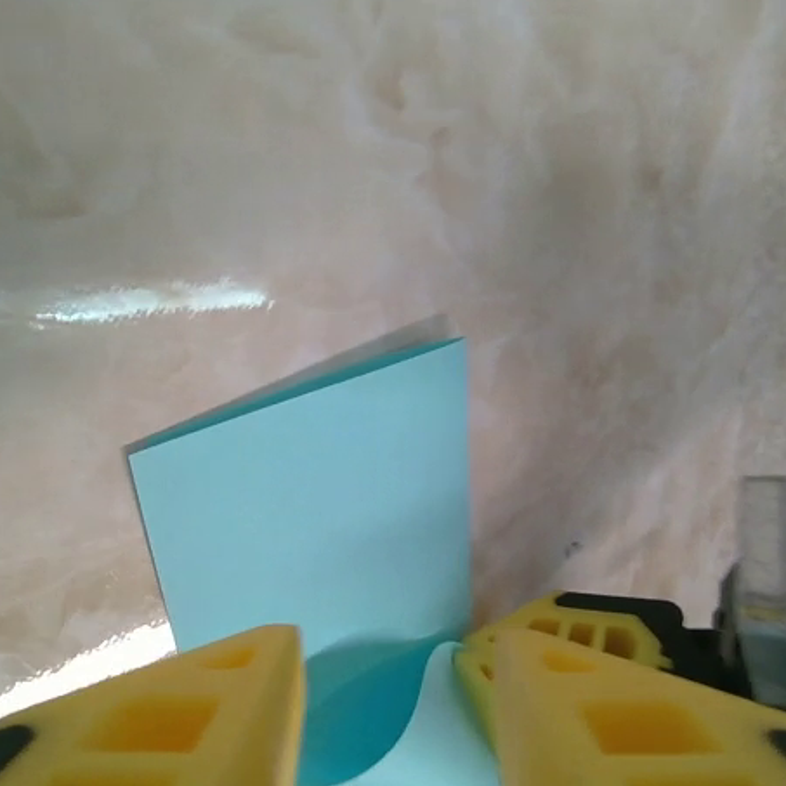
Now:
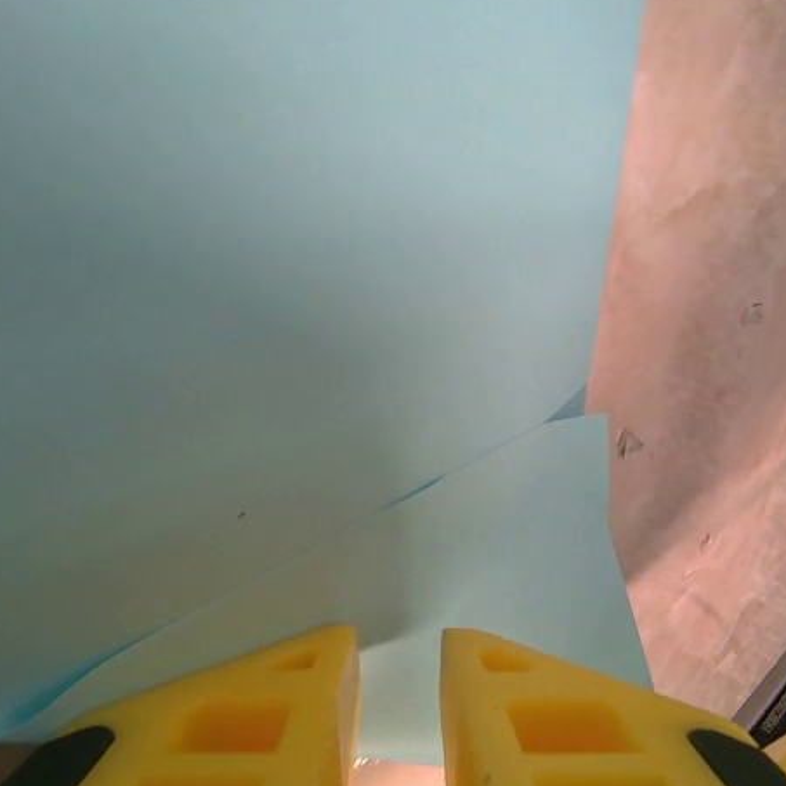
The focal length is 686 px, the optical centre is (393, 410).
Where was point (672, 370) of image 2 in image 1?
[519, 599]
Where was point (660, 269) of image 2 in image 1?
[496, 558]
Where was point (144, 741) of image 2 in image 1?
on the gripper
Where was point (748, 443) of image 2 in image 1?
hidden
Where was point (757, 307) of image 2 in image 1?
[576, 543]
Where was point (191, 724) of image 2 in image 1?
on the gripper
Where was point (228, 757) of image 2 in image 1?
on the gripper
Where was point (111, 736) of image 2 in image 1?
on the gripper
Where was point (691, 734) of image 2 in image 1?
on the gripper
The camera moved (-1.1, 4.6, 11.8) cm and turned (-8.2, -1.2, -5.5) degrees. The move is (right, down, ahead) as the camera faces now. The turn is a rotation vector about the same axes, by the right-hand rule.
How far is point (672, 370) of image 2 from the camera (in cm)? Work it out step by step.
Match in image 1: (519, 599)
Lens distortion: small
Without the rotation = (519, 599) rotated by (8.2, 1.2, 5.5) degrees = (516, 509)
Disparity in x = 516 − 672 = -156 px
Pixels from centre = 516 − 393 = 123 px
Depth = (focal length × move right − pixels from centre × move ahead) ÷ disparity = (686 × (-1.1) − 123 × 11.8) ÷ (-156) = (-754.6 − 1451.4) ÷ (-156) = -2206 ÷ (-156) = 14.1 cm
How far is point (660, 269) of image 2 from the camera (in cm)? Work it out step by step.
Match in image 1: (496, 558)
Lens distortion: small
Without the rotation = (496, 558) rotated by (8.2, 1.2, 5.5) degrees = (499, 468)
Disparity in y = 468 − 269 = 199 px
Pixels from centre = 468 − 410 = 58 px
Depth = (focal length × move down − pixels from centre × move ahead) ÷ disparity = (686 × 4.6 − 58 × 11.8) ÷ 199 = (3155.6 − 684.4) ÷ 199 = 2471.2 ÷ 199 = 12.4 cm
